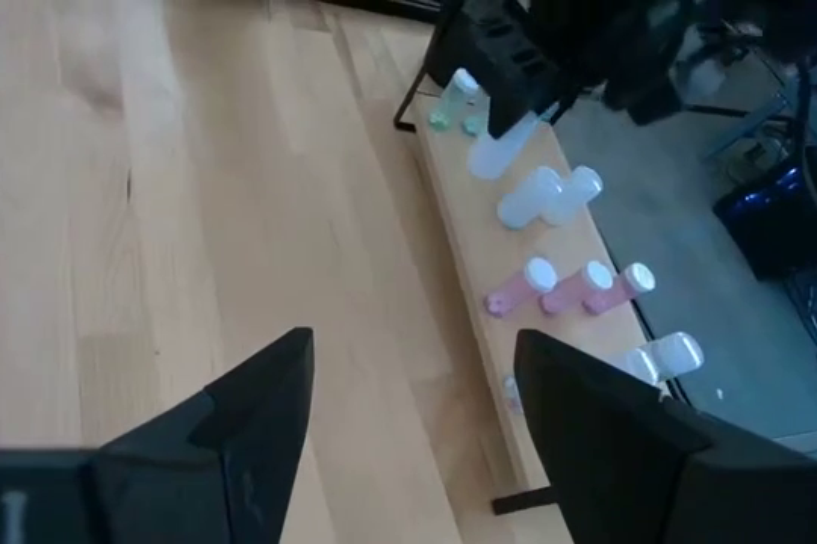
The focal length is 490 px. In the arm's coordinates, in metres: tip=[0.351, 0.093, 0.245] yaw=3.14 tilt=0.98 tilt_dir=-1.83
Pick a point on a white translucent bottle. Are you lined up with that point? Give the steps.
White translucent bottle: at (445, 108)
Spot straight below the gripper: (244, 503)
Offset right in the picture ≈ 0.138 m
Offset up in the picture ≈ 0.360 m
Picture right, in the arm's axes = (cos(yaw), sin(yaw)) = (cos(3.14), sin(3.14)) = (-1.000, 0.002)
Picture up, in the arm's axes = (-sin(yaw), cos(yaw)) = (-0.002, -1.000)
Move = offset right * picture right + offset up * picture up = 0.138 * (-1.000, 0.002) + 0.360 * (-0.002, -1.000) = (-0.139, -0.360) m
Goal = tip + move = (0.351, 0.093) + (-0.139, -0.360) = (0.212, -0.267) m
Distance to move = sqrt((-0.139)^2 + (-0.360)^2) = 0.386 m
Lined up (within 0.02 m)? 0.386 >= 0.02, so no
